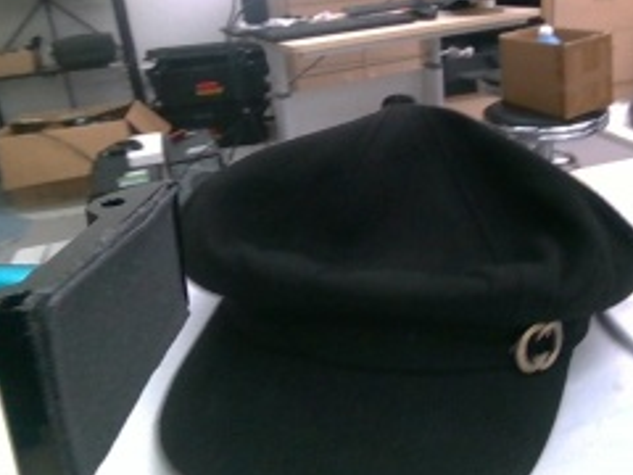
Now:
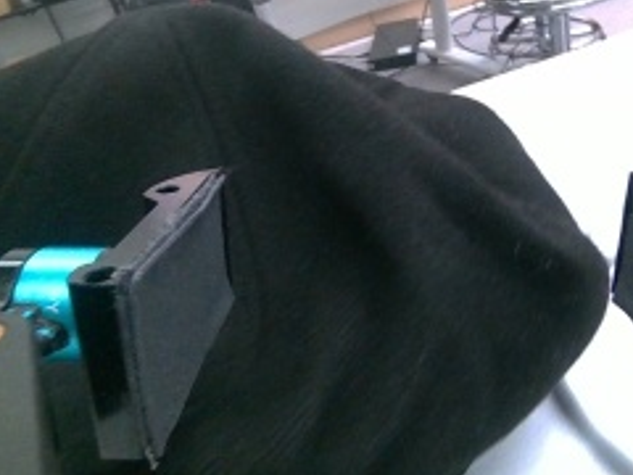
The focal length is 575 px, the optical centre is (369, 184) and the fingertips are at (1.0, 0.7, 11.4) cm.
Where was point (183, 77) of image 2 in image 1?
[430, 141]
